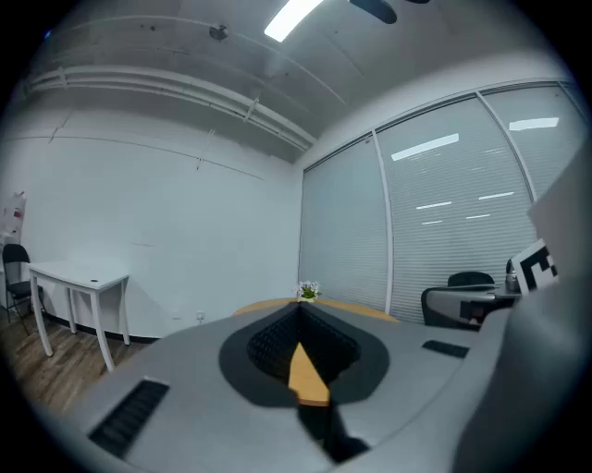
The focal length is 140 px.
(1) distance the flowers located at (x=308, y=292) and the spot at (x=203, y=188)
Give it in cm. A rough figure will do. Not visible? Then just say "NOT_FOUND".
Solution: 149 cm
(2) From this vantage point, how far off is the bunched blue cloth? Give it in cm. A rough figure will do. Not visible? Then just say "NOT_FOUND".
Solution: NOT_FOUND
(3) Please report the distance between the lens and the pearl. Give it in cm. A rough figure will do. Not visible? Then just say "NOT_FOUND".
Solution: NOT_FOUND
